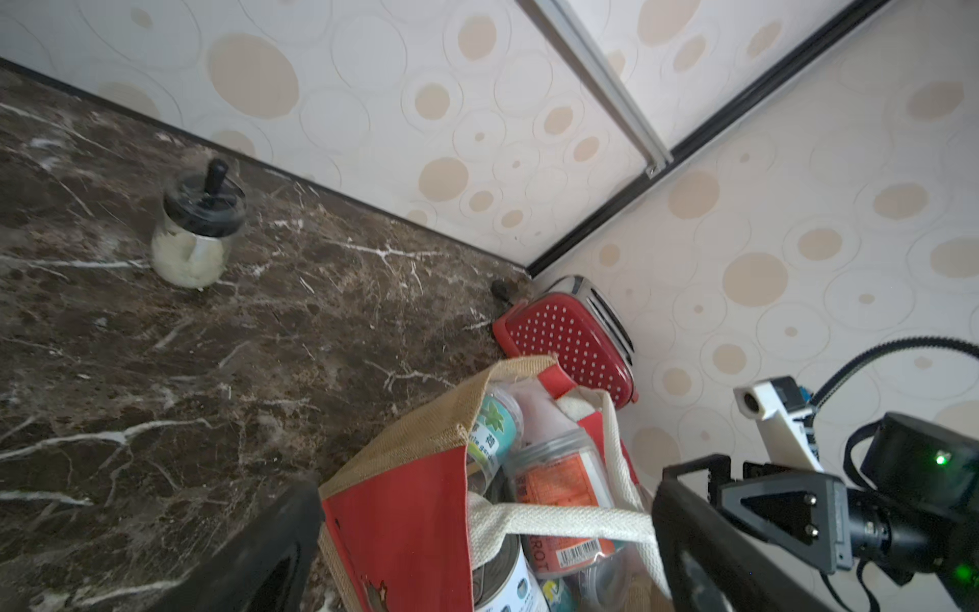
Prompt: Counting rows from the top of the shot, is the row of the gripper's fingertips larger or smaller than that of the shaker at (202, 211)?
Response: larger

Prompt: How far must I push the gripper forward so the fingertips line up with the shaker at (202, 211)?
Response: 25.4 cm

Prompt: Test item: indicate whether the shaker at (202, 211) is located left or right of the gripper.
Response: left

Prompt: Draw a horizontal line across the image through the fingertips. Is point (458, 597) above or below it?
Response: below

